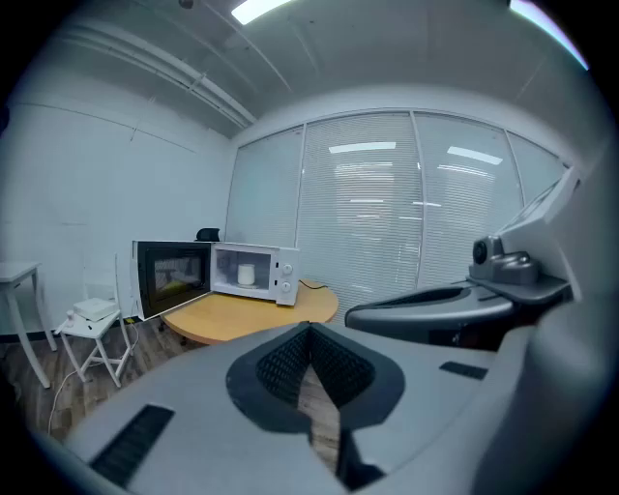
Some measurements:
Compared to the spot at pixel column 383, row 165, how much farther from the lens is the spot at pixel column 177, row 201? No need to be exact. Use a full sentence.
Answer:
Taking the spot at pixel column 383, row 165 as the reference, the spot at pixel column 177, row 201 is farther away by 35 centimeters.
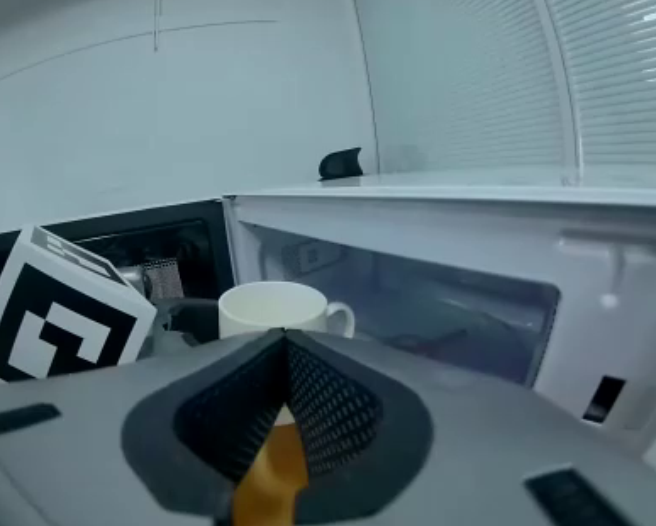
Compared to the spot at pixel column 489, row 78, how much farther from the lens is the spot at pixel column 300, row 150? No need to be exact. Use a full sentence.
Answer:
Taking the spot at pixel column 489, row 78 as the reference, the spot at pixel column 300, row 150 is farther away by 95 centimeters.
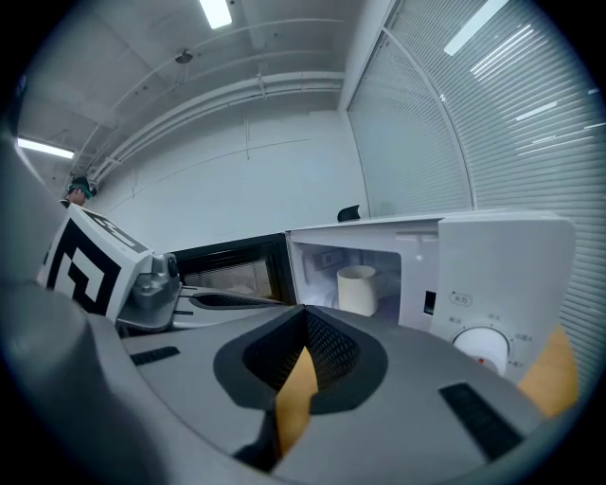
Compared to the spot at pixel column 435, row 276, how much farther from the lens is the spot at pixel column 279, row 222? No need to be exact. Use a full sentence.
Answer:
Taking the spot at pixel column 435, row 276 as the reference, the spot at pixel column 279, row 222 is farther away by 175 centimeters.
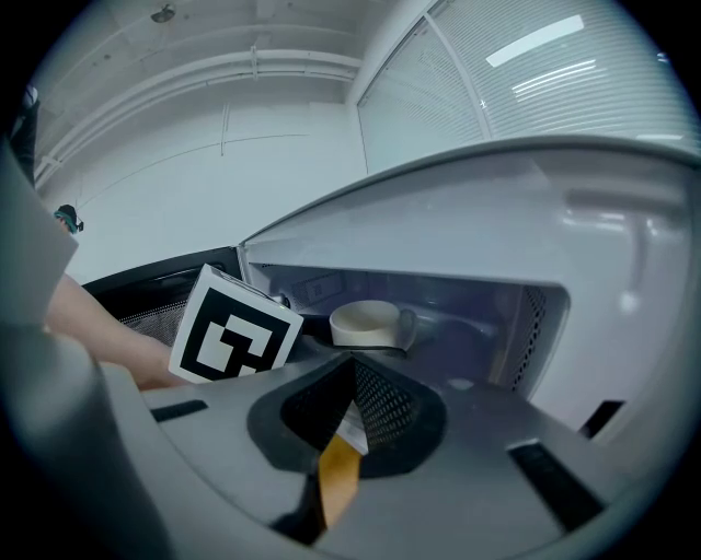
Compared to the spot at pixel column 236, row 311, how much farther from the lens is the spot at pixel column 466, row 284? No need to be exact. Use a full sentence.
Answer:
Taking the spot at pixel column 236, row 311 as the reference, the spot at pixel column 466, row 284 is farther away by 19 centimeters.
